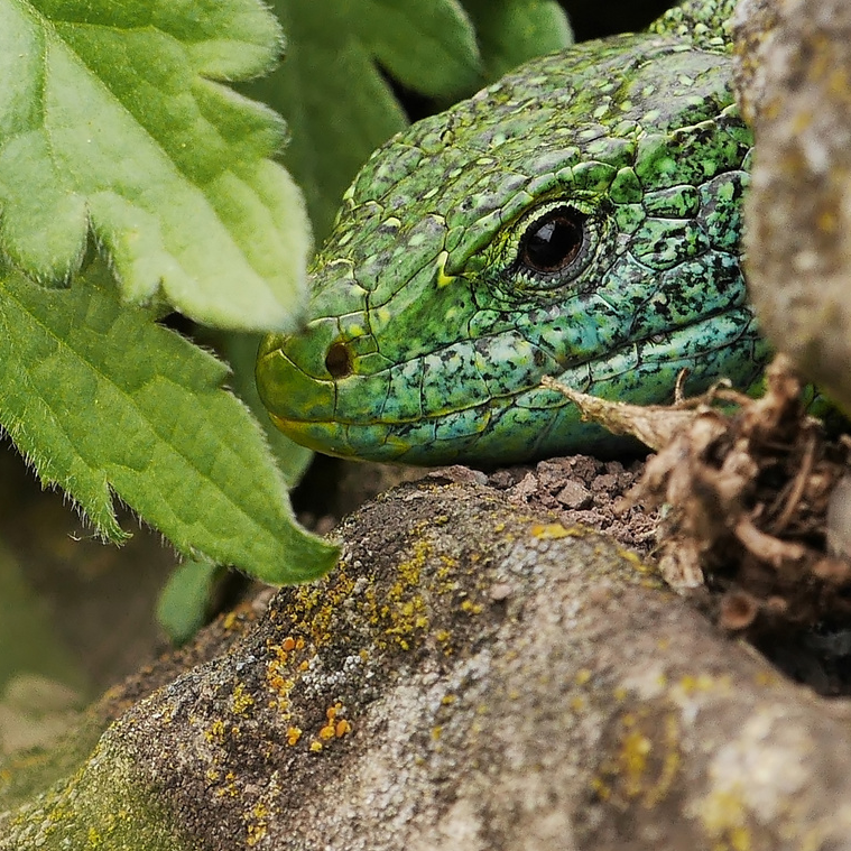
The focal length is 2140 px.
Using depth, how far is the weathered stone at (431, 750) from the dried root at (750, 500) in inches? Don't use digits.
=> one inch
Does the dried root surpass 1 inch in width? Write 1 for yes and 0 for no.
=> 0
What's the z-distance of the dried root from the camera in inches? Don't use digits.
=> five inches
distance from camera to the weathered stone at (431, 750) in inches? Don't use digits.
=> five inches
